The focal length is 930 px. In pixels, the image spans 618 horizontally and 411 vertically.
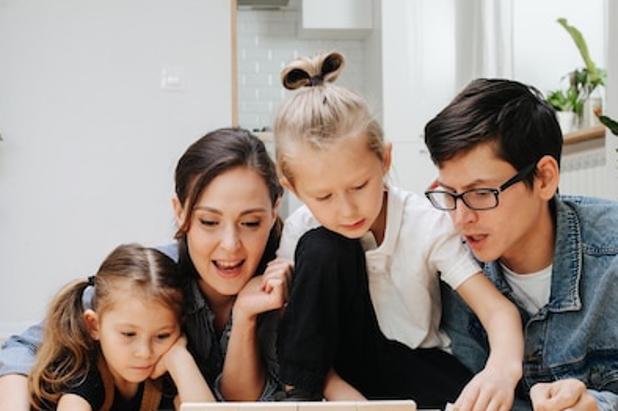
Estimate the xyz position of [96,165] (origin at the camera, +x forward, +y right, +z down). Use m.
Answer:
(3.98, -0.91, -0.17)

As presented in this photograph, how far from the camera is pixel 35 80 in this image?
394 centimetres

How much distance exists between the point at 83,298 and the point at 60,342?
11cm

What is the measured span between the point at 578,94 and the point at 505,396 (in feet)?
10.8

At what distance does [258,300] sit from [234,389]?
0.67 ft

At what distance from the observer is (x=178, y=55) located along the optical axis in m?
4.01

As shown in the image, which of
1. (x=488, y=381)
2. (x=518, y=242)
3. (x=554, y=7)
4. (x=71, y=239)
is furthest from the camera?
(x=554, y=7)

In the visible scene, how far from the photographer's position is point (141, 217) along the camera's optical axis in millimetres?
3985

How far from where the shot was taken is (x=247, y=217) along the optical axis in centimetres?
166

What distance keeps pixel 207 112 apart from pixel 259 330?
2.49m

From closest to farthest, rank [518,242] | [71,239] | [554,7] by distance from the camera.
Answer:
[518,242], [71,239], [554,7]

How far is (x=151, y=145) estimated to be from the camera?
4.00 metres

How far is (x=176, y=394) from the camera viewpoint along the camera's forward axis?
173 centimetres

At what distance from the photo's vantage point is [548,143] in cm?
143

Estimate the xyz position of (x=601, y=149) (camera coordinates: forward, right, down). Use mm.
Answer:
(4016, 1252, -237)

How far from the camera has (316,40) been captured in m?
5.73

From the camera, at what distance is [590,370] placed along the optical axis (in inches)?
56.8

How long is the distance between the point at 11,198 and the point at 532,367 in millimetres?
2919

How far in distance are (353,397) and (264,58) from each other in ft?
14.4

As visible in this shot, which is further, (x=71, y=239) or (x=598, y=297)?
(x=71, y=239)

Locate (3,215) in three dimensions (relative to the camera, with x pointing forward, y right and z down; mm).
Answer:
(3900, -1285, 43)

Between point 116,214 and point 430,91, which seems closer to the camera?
point 116,214

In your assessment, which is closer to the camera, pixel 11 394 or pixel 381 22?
pixel 11 394
